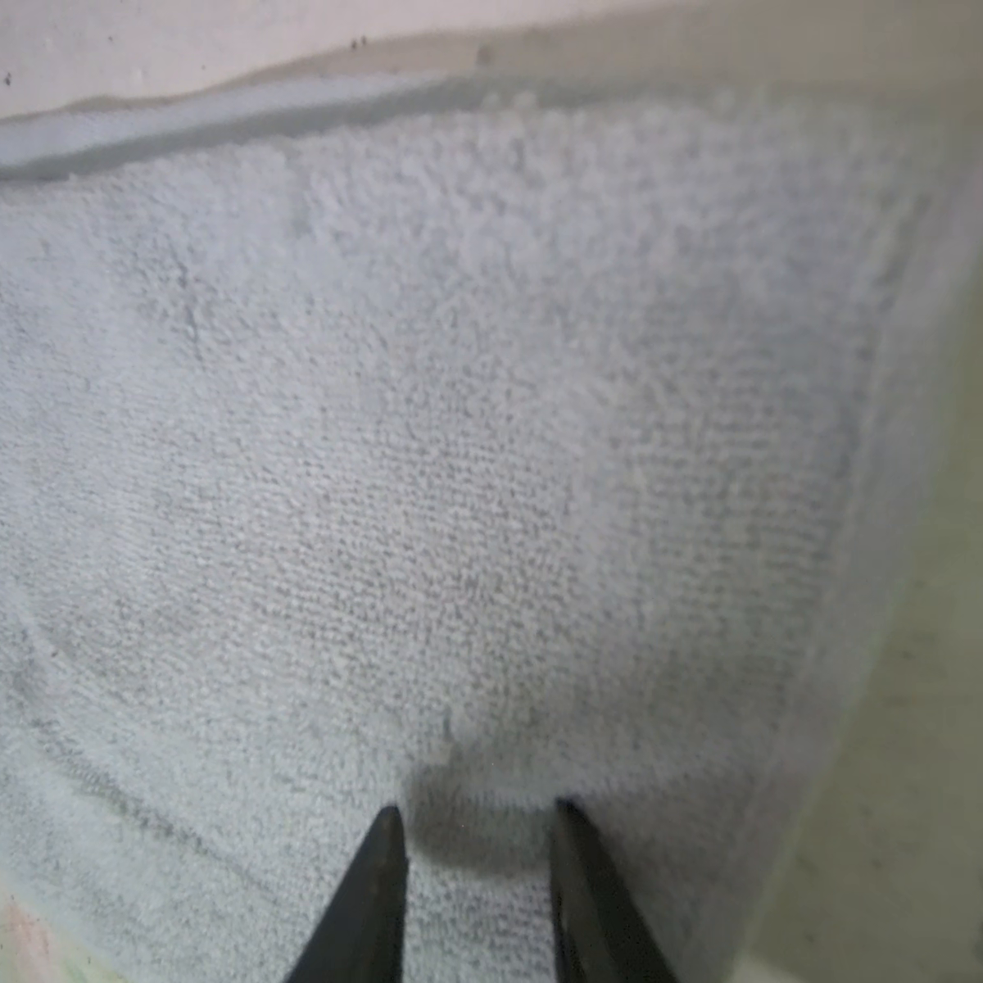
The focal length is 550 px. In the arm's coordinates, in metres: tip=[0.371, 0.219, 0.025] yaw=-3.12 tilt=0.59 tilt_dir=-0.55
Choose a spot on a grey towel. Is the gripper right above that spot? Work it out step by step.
Grey towel: at (304, 479)
Going straight down, the gripper lands at: (481, 822)
Offset right in the image: about -0.029 m
Offset up in the image: about 0.056 m
Image right, in the arm's axes = (cos(yaw), sin(yaw)) = (cos(-3.12), sin(-3.12)) = (-1.000, -0.022)
Image up, in the arm's axes = (-sin(yaw), cos(yaw)) = (0.022, -1.000)
Move = offset right * image right + offset up * image up = -0.029 * (-1.000, -0.022) + 0.056 * (0.022, -1.000) = (0.030, -0.055) m
Goal = tip + move = (0.371, 0.219) + (0.030, -0.055) = (0.401, 0.164) m
Length of the move = sqrt(0.030^2 + (-0.055)^2) = 0.063 m
Lined up (within 0.02 m)? 0.063 >= 0.02, so no
